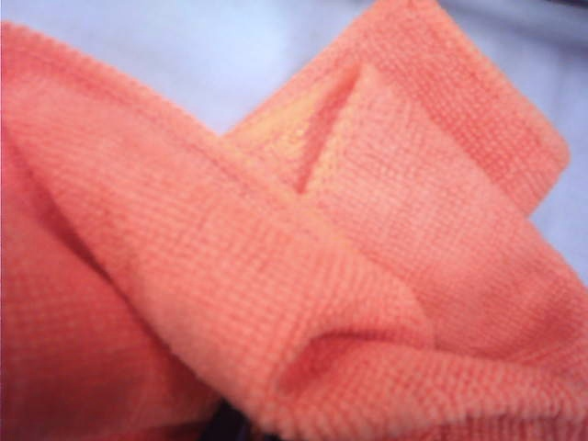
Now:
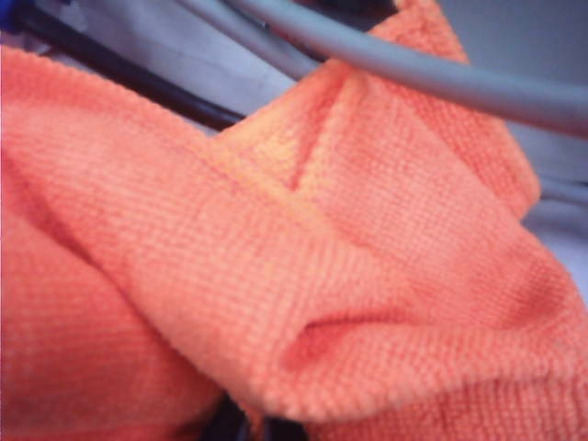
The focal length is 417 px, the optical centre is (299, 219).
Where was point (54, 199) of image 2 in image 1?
moved
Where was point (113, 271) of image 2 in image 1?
moved
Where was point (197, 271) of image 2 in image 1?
moved
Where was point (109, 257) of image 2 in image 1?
moved
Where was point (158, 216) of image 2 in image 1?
moved
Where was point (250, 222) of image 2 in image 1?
moved
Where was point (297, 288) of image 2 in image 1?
moved
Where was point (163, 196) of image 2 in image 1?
moved
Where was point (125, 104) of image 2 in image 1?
moved
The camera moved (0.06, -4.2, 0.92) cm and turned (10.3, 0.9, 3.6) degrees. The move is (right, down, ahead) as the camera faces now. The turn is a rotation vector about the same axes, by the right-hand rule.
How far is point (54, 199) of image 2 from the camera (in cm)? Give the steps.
Match in image 1: it moved, so can't triangulate
Estimated depth ~ 8.1 cm
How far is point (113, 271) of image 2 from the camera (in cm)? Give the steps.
Match in image 1: it moved, so can't triangulate
Estimated depth ~ 8.0 cm
